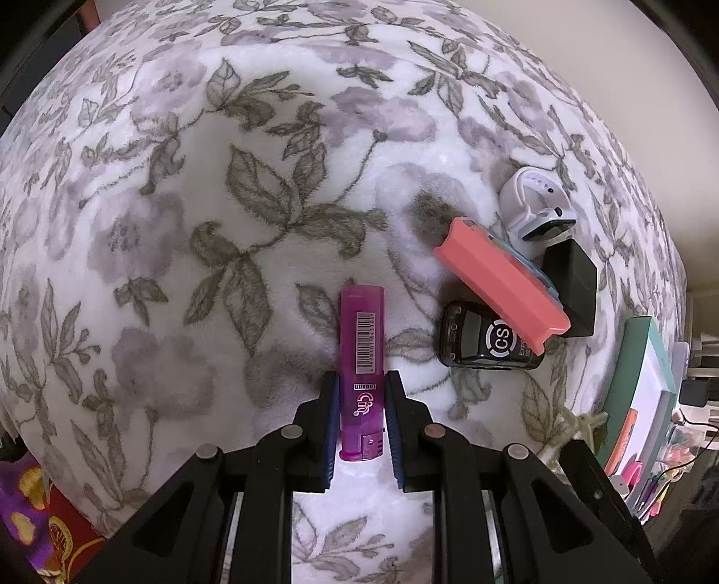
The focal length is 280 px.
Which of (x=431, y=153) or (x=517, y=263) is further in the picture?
(x=431, y=153)

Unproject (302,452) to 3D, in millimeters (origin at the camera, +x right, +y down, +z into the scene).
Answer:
(-17, 43, 73)

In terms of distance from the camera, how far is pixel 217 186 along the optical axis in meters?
0.118

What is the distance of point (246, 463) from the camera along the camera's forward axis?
67mm

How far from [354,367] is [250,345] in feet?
0.158

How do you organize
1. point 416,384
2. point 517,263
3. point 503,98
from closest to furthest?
1. point 517,263
2. point 416,384
3. point 503,98

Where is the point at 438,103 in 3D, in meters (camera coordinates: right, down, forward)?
(0.056, -0.141, 0.146)

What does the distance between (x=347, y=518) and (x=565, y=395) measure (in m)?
0.168

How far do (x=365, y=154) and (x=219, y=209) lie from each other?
0.269 feet

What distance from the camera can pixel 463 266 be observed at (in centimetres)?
10.9

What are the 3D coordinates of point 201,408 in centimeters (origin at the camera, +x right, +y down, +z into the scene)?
(-7.5, 4.8, 11.0)

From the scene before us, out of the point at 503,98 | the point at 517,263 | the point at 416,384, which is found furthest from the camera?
the point at 503,98

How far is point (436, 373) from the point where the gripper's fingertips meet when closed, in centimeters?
4.0

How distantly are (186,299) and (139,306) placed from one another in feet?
0.099

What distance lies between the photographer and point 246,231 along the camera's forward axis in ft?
0.394

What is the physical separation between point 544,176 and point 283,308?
18.6 cm

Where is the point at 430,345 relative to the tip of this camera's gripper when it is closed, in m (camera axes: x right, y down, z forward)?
(0.036, -0.016, 0.003)

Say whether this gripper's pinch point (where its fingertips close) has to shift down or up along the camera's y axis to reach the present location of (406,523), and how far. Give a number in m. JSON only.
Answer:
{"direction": "down", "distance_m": 0.092}

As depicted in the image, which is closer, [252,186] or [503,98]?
[252,186]

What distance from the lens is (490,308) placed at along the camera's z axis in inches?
4.61

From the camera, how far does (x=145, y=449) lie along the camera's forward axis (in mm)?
101

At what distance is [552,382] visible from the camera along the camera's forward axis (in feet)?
0.488

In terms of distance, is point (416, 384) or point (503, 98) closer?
point (416, 384)

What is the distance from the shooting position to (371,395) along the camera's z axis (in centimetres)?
11.4

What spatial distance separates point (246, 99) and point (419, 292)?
156 millimetres

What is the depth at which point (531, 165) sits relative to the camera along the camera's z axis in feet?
0.518

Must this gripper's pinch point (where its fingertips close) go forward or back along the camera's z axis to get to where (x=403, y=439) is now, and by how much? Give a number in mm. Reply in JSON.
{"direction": "back", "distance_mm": 54}
